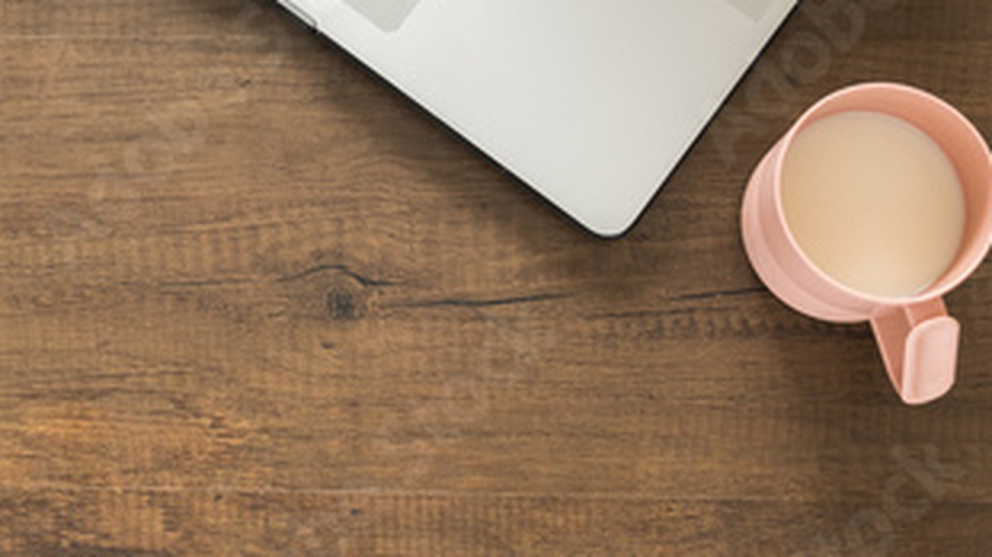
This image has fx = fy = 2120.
> From where this photo was taken, how far away is the pink mug near x=840, y=302? (in centimetres)
88.7
> Depth reading at the mug handle? (in centimetres)
87.3
> What's the distance to the point at x=913, y=254 from the camera position? (in centimetres)
89.8
> Find the distance between the point at x=433, y=328 and the camera. (in centimetres)
93.4
> how far the mug handle near x=920, y=350 from the pink mug near x=840, y=302
(in centimetres)
3.7
> Need depth of the point at x=916, y=321 from the camera. (in centimetres)
87.8
> What's the camera depth reading for the point at x=814, y=158? (in centimetres)
90.2
> Length of the straight line joining the point at x=814, y=158 and the point at x=433, y=328? (in centimetres)
18.0
